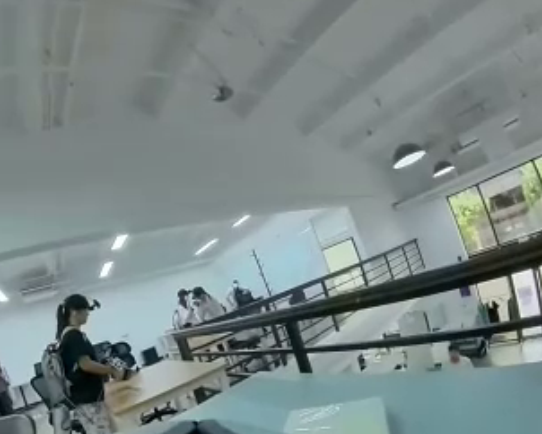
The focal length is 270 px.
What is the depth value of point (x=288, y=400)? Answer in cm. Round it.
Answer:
81
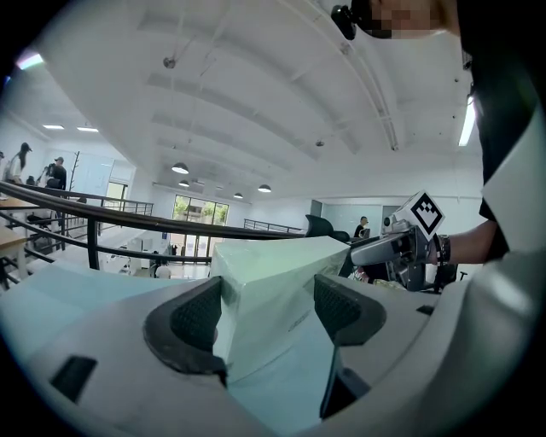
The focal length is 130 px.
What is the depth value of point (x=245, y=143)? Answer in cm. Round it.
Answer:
430
